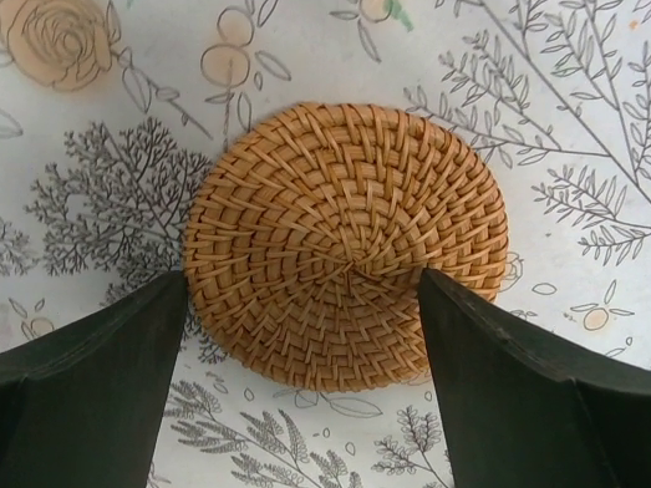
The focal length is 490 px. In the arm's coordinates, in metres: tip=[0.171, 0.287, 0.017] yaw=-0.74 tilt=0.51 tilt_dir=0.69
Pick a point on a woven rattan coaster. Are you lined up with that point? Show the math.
Woven rattan coaster: pixel (345, 244)
Going straight down, the gripper lands at: (302, 281)
Offset right in the picture ≈ 0.013 m
Offset up in the picture ≈ 0.011 m
Picture right, in the arm's axes = (cos(yaw), sin(yaw)) = (cos(-0.74), sin(-0.74)) = (0.738, -0.674)
Picture up, in the arm's axes = (-sin(yaw), cos(yaw)) = (0.674, 0.738)
Move = offset right × picture right + offset up × picture up = 0.013 × (0.738, -0.674) + 0.011 × (0.674, 0.738) = (0.017, -0.001) m
Target = tip + move = (0.171, 0.287) + (0.017, -0.001) = (0.188, 0.286) m
Distance to move = √(0.017² + (-0.001)²) = 0.017 m
Lined up (within 0.02 m)? 0.017 < 0.02, so yes
